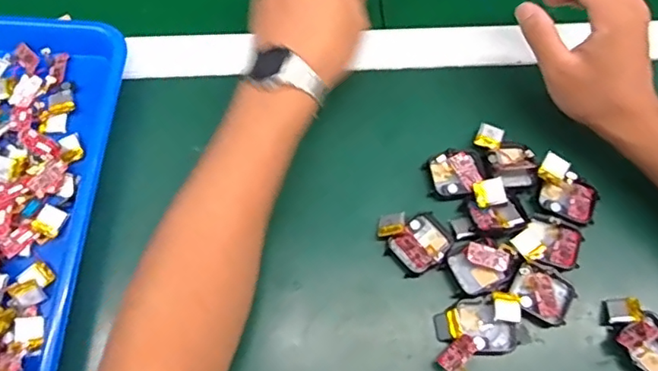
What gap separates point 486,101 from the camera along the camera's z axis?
0.466m

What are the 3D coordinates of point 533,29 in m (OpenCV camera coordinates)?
(0.148, -0.113, 0.403)

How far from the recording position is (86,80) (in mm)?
461

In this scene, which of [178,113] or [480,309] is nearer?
[480,309]

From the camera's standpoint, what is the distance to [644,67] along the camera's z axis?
388 millimetres

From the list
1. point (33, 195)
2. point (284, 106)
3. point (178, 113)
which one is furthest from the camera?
point (178, 113)

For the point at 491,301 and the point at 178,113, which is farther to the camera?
the point at 178,113

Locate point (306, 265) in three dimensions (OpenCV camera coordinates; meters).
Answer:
(-0.017, 0.060, 0.415)

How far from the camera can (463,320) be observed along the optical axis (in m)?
0.403

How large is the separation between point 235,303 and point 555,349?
0.235 meters

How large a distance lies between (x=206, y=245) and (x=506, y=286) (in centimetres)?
22.1

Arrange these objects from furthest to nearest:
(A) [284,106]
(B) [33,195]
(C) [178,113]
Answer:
1. (C) [178,113]
2. (B) [33,195]
3. (A) [284,106]

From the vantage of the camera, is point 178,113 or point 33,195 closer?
point 33,195

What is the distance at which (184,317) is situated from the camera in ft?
1.026

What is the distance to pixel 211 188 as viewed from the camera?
1.136ft

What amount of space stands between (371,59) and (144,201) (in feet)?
0.744

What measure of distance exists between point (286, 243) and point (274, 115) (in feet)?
0.339

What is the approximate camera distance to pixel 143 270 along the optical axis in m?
0.329

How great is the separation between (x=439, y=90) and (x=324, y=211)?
14.6 cm

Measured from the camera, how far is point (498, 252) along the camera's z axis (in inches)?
16.20

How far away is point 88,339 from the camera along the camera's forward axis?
0.413 meters

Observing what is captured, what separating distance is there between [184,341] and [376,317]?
0.503ft

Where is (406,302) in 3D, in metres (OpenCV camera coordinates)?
(0.057, 0.086, 0.409)
